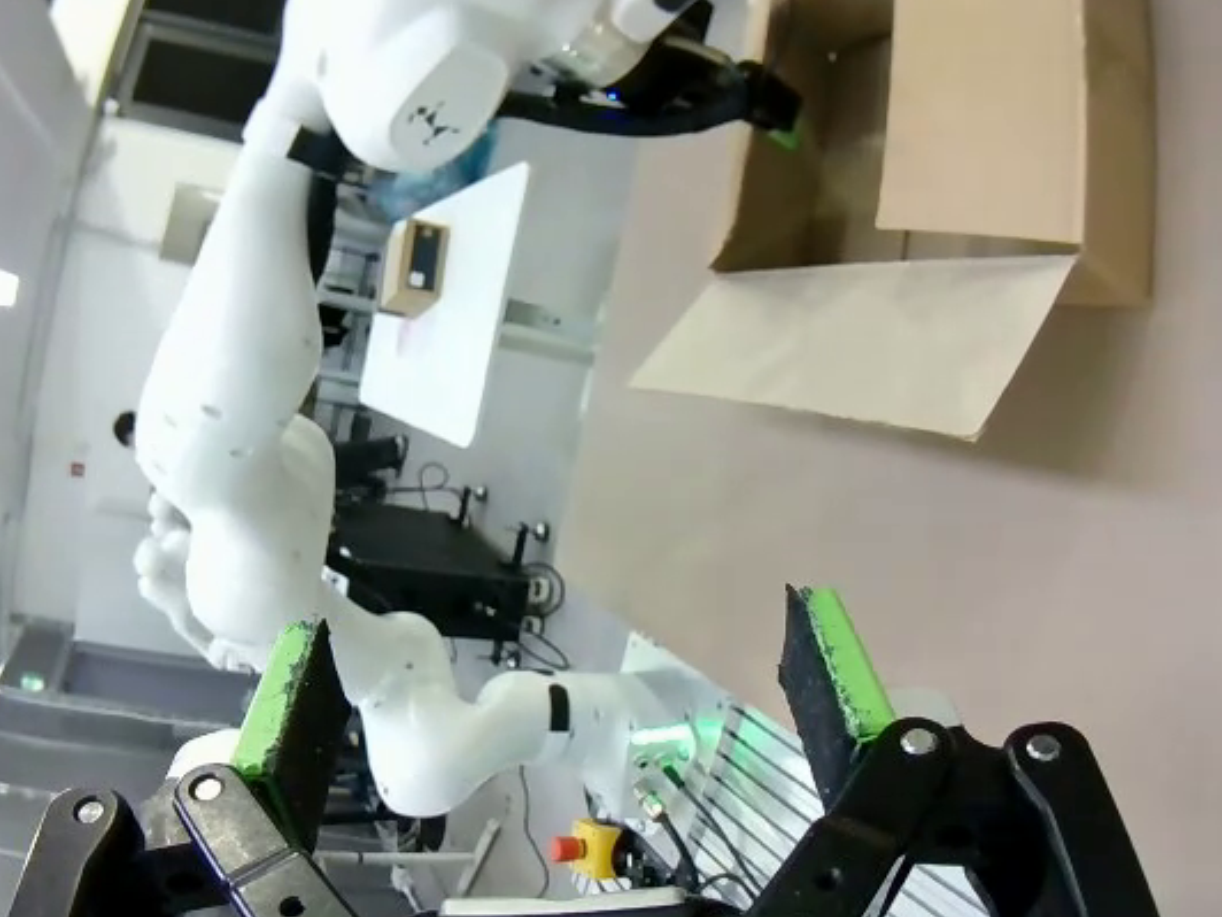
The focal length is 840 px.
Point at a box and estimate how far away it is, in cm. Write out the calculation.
Pixel: (419, 242)
Opposite edges: (406, 316), (422, 220)
Size in the image = √((422 − 406)² + (316 − 220)²) = 97 px
True size ≈ 24.2 cm
Distance = focal length × true size ÷ size in the image = 840 × 24.2 ÷ 97 = 209.6 cm
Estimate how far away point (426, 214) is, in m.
2.247
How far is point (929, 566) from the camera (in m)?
0.543
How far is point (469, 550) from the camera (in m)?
3.074
